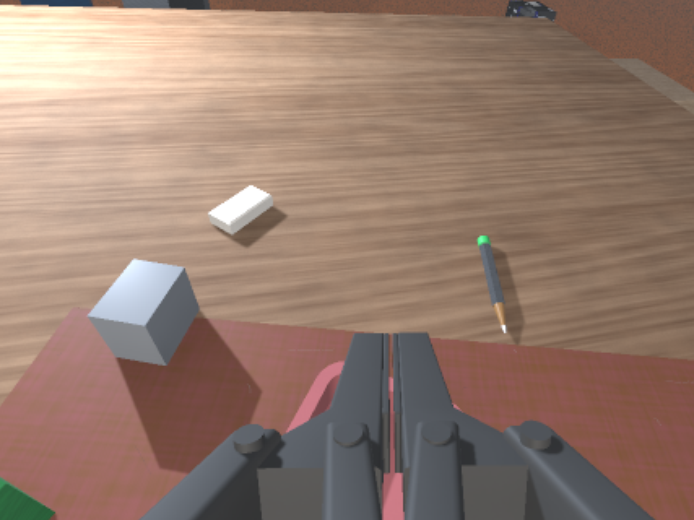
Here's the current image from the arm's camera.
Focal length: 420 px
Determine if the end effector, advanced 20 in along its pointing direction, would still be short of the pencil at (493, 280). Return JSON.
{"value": false}
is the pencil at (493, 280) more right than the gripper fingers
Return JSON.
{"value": true}
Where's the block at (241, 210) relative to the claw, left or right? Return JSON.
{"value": "left"}
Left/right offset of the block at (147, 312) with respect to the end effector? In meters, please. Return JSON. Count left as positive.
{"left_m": 0.128}
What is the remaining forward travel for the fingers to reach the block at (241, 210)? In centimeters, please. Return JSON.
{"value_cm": 22.9}
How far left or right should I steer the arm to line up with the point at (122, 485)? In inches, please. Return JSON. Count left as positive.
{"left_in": 5.0}
